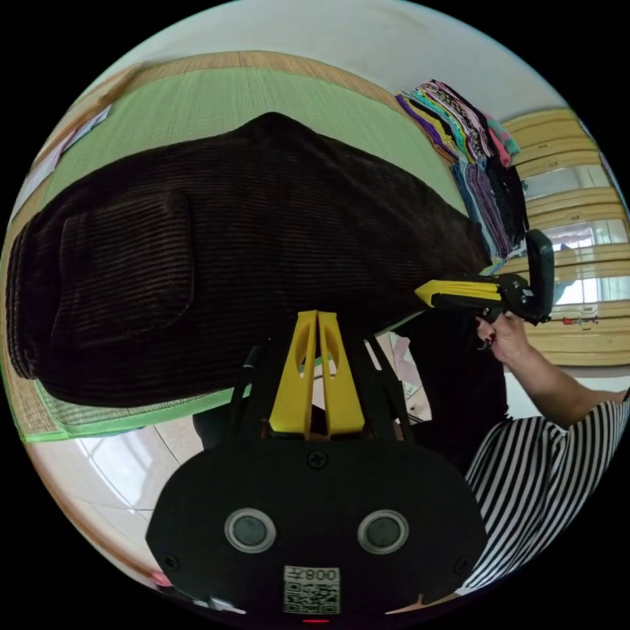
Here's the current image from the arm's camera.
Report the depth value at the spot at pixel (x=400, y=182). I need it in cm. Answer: 25.8 cm
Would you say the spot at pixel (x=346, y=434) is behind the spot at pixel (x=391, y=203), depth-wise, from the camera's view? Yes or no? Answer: no
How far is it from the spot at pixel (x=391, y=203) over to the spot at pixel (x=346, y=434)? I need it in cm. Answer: 31.4 cm
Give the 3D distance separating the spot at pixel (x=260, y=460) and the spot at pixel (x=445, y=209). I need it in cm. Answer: 50.3 cm
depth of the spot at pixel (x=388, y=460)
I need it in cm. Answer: 4.5 cm
